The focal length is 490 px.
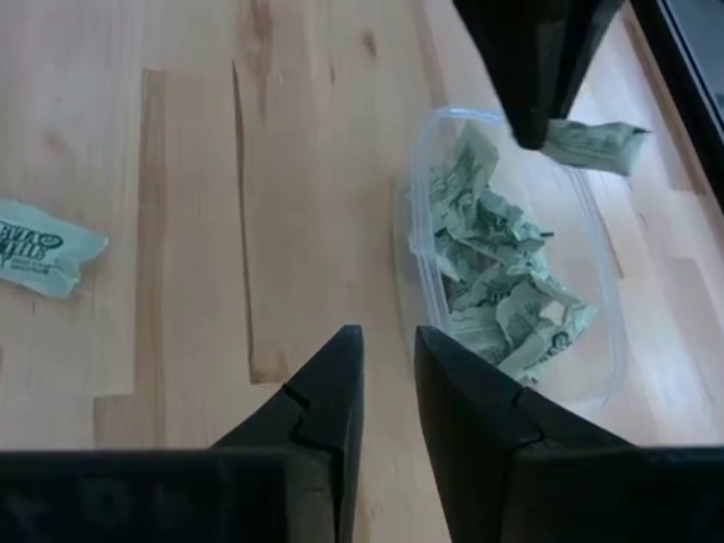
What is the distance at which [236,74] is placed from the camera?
0.833ft

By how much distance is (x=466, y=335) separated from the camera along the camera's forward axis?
8.84 inches

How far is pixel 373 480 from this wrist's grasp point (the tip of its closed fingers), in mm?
116

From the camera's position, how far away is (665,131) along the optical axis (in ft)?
1.267

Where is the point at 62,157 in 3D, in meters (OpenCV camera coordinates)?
(-0.127, -0.048, 0.204)

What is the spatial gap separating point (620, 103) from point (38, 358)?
409mm

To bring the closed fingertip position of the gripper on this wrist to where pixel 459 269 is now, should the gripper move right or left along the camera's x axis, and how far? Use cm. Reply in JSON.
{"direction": "right", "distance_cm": 3.7}

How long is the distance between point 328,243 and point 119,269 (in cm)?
9.2

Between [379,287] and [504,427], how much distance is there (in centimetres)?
17.3

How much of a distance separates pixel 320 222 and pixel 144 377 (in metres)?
0.105

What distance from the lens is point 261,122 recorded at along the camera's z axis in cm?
24.9

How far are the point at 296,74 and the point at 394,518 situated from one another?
0.225 metres

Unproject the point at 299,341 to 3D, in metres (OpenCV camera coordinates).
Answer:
(-0.027, 0.030, 0.214)

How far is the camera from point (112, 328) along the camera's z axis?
0.615 ft

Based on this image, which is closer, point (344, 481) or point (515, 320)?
point (344, 481)

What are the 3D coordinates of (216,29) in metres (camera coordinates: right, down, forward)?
(-0.078, -0.130, 0.260)

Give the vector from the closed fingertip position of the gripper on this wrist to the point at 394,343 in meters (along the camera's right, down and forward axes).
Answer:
(0.006, 0.015, 0.121)

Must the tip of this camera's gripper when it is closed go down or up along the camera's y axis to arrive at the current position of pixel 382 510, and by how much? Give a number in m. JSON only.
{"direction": "down", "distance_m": 0.079}

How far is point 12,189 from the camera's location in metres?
0.192

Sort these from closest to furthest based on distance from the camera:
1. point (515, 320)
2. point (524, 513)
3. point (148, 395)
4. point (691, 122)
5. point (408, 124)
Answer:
point (524, 513)
point (148, 395)
point (515, 320)
point (408, 124)
point (691, 122)

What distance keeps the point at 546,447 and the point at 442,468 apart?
0.034m

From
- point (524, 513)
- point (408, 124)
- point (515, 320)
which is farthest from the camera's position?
point (408, 124)

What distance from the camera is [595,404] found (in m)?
0.259

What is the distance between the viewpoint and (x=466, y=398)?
77 mm

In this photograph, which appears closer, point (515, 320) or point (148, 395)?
point (148, 395)

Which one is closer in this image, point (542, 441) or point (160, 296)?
point (542, 441)

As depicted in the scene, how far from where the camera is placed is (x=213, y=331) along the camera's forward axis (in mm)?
202
